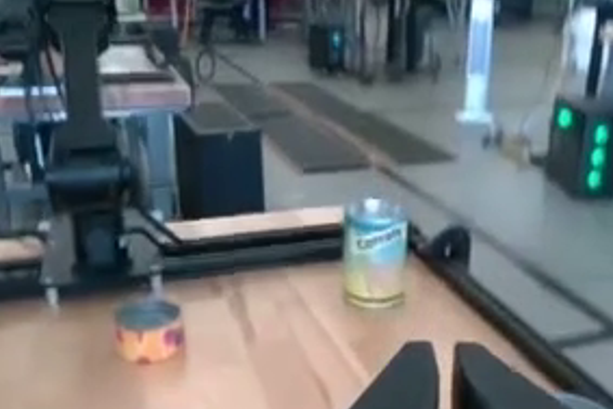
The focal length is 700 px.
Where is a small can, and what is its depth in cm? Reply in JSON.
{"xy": [375, 217], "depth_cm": 71.6}
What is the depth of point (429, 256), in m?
0.834
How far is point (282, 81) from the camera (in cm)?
618.3
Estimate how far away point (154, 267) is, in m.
0.768
